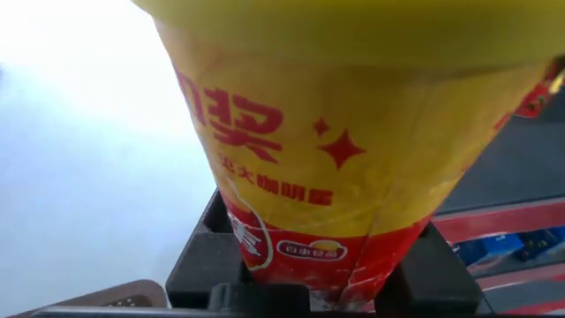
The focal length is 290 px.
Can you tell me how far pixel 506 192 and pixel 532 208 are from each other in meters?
0.037

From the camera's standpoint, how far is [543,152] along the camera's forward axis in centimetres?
49.3

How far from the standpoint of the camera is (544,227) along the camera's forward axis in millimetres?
433

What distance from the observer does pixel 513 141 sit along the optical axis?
1.652 feet

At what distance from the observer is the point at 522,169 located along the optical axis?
0.462 m

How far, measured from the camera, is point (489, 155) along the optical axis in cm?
47.5

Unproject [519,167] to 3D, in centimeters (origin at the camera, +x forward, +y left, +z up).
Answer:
(46.3, -37.9, -0.8)

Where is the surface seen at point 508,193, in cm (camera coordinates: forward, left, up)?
(42.2, -33.1, -4.6)

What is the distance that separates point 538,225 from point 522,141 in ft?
0.516

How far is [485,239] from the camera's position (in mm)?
415

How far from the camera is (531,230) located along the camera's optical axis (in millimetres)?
432

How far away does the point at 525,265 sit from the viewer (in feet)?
1.540

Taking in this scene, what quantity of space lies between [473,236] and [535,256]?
0.140m

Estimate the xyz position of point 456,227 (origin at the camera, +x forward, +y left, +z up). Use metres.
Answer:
(0.386, -0.232, -0.087)

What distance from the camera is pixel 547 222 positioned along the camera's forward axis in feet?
1.407
